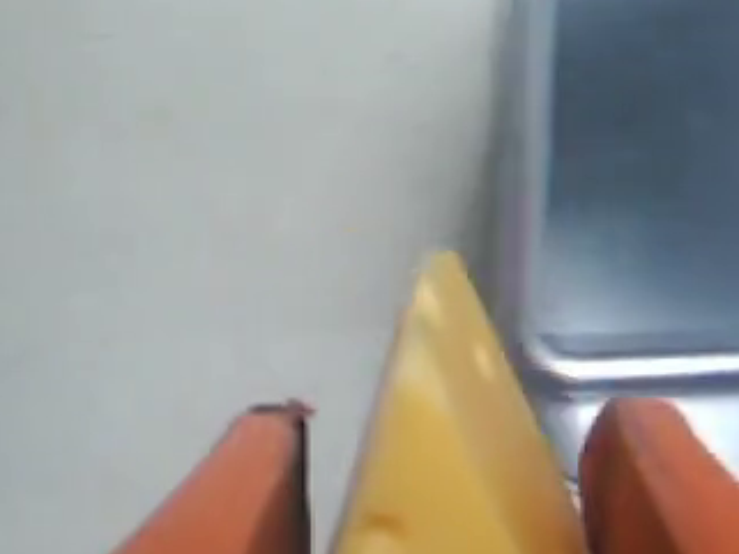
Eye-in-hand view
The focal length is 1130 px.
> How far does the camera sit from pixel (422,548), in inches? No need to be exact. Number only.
4
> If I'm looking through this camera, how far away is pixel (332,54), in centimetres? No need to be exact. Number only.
22
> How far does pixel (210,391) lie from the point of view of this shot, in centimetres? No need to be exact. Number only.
23
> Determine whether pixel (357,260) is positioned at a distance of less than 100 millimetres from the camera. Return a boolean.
false
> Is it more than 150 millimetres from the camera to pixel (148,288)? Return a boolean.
true
